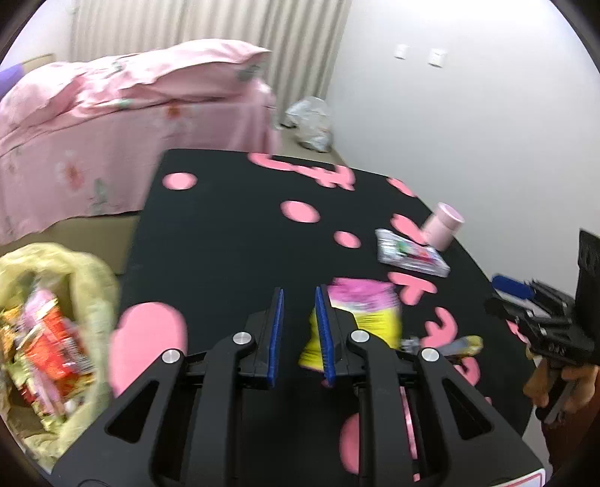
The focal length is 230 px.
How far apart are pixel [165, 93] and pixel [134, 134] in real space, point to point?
Roughly 108 millimetres.
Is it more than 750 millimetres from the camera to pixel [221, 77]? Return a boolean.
False
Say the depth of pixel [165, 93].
It's about 311 millimetres away.
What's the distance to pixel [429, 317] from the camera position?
Depth: 220 millimetres.
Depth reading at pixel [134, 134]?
Roughly 342 millimetres from the viewpoint.
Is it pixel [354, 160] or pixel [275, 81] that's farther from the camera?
That's pixel [275, 81].
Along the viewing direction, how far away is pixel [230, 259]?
Looks like 205 millimetres.
